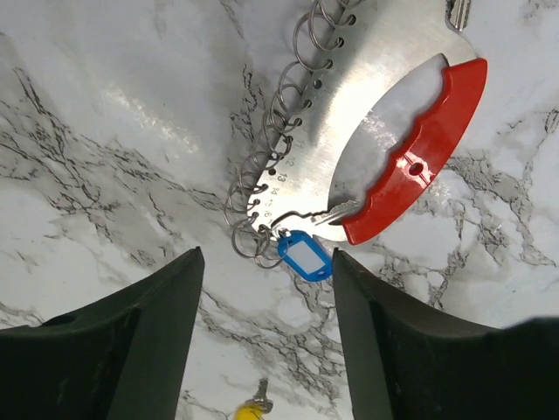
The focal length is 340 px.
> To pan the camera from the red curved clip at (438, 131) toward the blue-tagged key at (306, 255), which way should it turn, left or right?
left
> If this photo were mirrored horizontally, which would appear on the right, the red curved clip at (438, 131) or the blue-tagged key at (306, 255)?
the blue-tagged key
